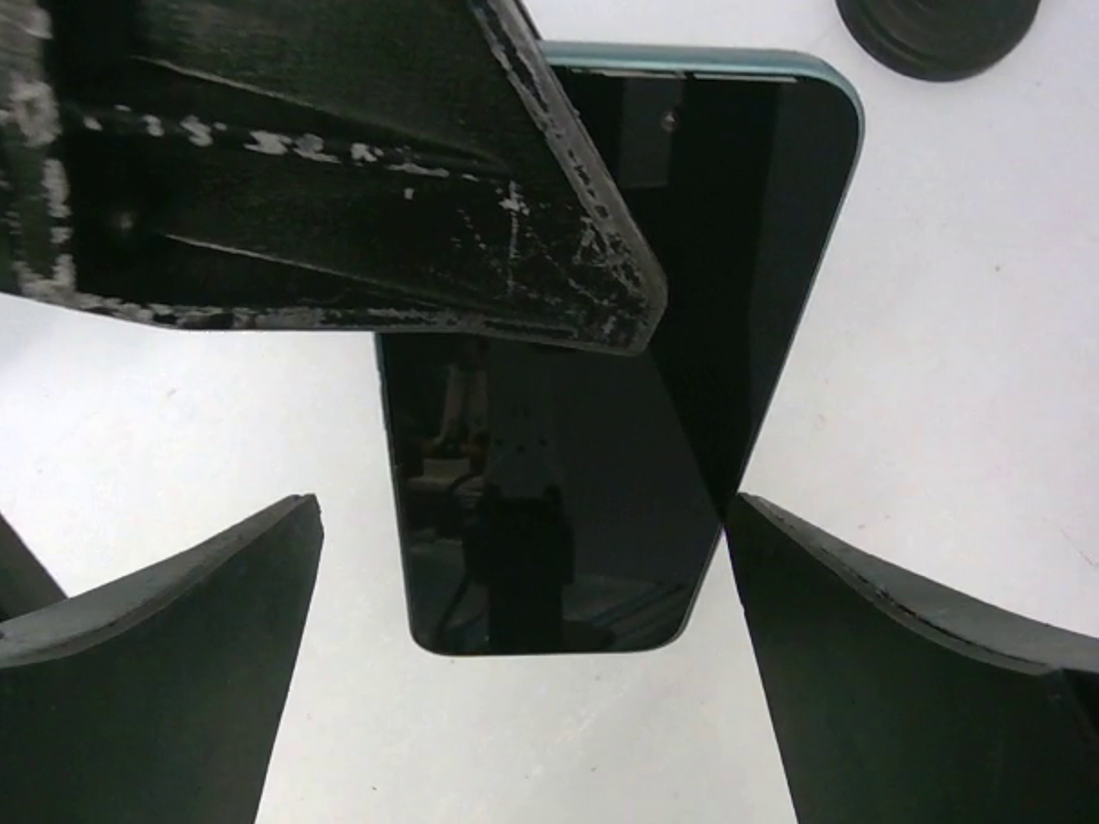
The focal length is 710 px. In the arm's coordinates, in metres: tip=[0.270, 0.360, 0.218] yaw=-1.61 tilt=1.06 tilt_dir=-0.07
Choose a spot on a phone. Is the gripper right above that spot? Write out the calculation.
Phone: at (726, 147)
Going straight down, the gripper lands at: (522, 508)
Offset right in the picture ≈ 0.027 m
Offset up in the picture ≈ 0.049 m
Picture right, in the arm's axes = (cos(yaw), sin(yaw)) = (cos(-1.61), sin(-1.61)) = (-0.039, -0.999)
Picture up, in the arm's axes = (-sin(yaw), cos(yaw)) = (0.999, -0.039)
Move = offset right × picture right + offset up × picture up = 0.027 × (-0.039, -0.999) + 0.049 × (0.999, -0.039) = (0.048, -0.029) m
New position = tip + move = (0.270, 0.360) + (0.048, -0.029) = (0.318, 0.331) m
Distance to move = √(0.048² + (-0.029)²) = 0.056 m
Lined up (within 0.02 m)? 0.056 ≥ 0.02, so no
